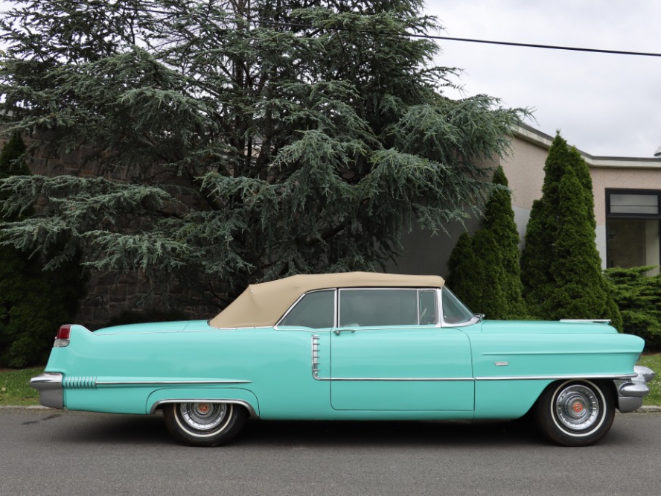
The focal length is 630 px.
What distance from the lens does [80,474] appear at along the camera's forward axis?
4.77m

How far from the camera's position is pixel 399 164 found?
8.07 m

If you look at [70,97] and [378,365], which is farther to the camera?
[70,97]

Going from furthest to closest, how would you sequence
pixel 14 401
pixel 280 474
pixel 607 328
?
pixel 14 401 → pixel 607 328 → pixel 280 474

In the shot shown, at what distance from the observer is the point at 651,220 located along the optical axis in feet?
46.7

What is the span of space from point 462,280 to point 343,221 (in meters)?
2.61

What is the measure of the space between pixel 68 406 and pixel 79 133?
5.10m

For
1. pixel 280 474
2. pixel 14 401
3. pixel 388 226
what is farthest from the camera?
pixel 388 226

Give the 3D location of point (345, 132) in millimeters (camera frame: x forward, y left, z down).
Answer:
(8927, -216, -1622)

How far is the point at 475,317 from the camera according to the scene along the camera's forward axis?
6.04 m

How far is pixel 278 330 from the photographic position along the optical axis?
18.5 ft

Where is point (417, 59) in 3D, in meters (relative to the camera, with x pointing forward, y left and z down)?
(9.34, -1.28, -2.79)

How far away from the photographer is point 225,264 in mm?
8734

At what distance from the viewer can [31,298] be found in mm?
10270

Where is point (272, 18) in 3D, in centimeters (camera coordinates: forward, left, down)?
(1022, 93, -370)

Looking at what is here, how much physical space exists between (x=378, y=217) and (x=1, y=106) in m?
5.85

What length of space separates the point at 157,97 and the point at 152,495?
5373mm

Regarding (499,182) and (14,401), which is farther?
(499,182)

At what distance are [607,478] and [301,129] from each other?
6.13 m

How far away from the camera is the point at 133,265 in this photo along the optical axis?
8.46 m

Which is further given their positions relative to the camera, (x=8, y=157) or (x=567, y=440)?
(x=8, y=157)

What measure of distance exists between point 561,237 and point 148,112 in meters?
7.18

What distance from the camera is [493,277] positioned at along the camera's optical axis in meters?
10.7
